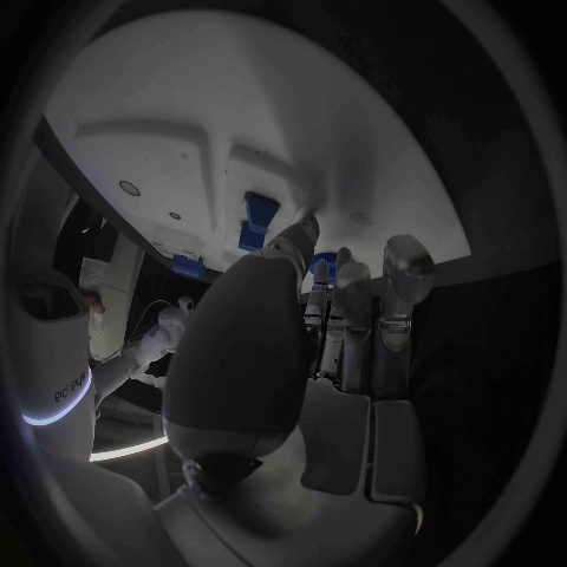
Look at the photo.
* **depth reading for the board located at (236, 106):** 6 centimeters
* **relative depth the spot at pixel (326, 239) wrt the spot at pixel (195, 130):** 10 centimeters
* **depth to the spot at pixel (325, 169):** 9 centimeters
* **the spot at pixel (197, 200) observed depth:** 13 centimeters
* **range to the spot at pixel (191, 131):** 7 centimeters
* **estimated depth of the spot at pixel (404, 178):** 8 centimeters
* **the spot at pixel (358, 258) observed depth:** 20 centimeters
